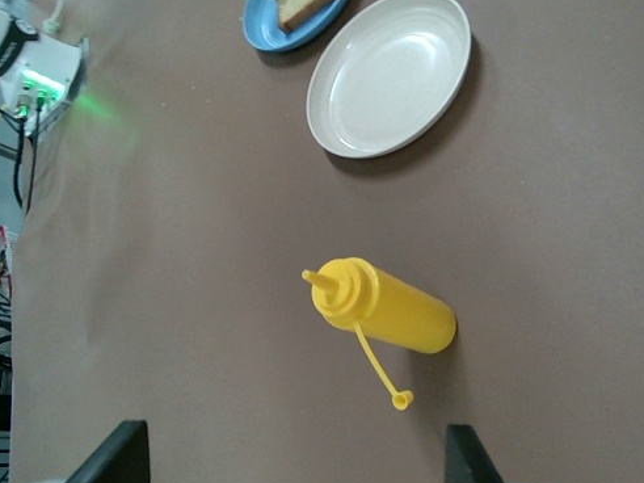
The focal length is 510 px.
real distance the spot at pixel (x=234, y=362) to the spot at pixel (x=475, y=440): 46.4 centimetres
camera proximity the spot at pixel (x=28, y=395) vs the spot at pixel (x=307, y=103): the spot at pixel (x=307, y=103)
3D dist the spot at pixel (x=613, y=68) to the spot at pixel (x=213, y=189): 48.6 centimetres
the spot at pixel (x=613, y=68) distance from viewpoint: 41.2 centimetres
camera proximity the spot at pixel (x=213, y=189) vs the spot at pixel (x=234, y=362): the spot at pixel (x=234, y=362)
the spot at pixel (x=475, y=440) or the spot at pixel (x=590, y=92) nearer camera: the spot at pixel (x=475, y=440)
